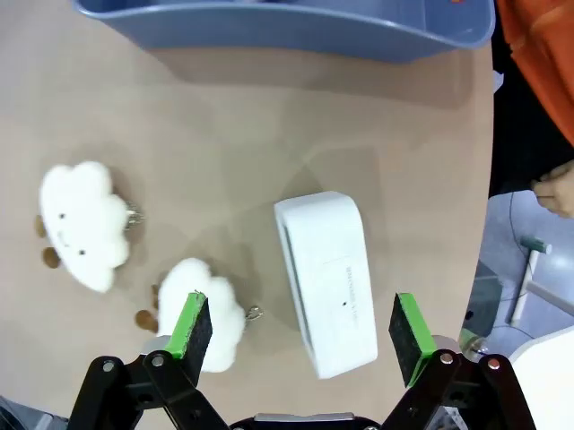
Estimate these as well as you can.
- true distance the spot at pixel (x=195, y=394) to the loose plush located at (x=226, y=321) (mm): 163
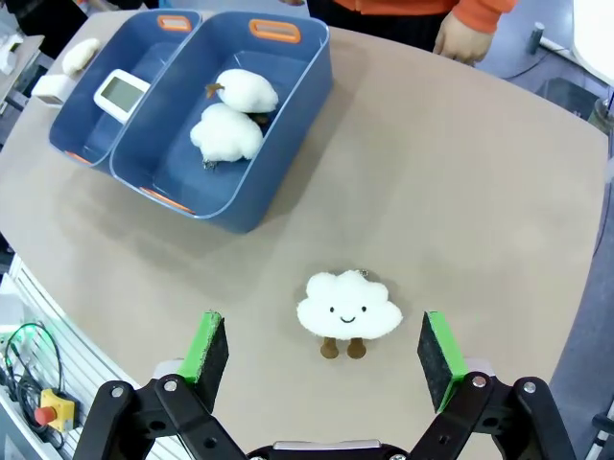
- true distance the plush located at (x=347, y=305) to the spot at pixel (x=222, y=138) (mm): 242
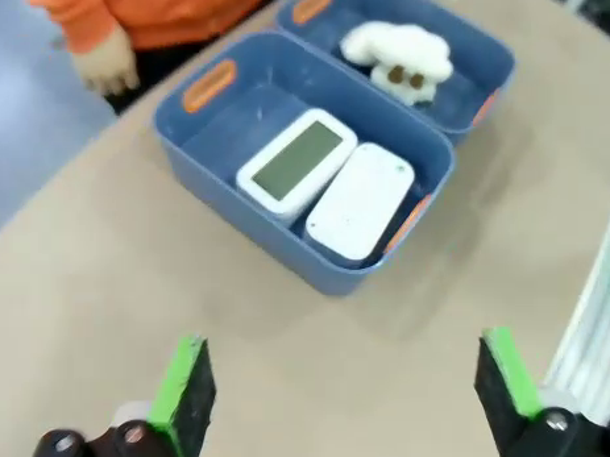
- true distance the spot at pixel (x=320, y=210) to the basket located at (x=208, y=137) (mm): 179
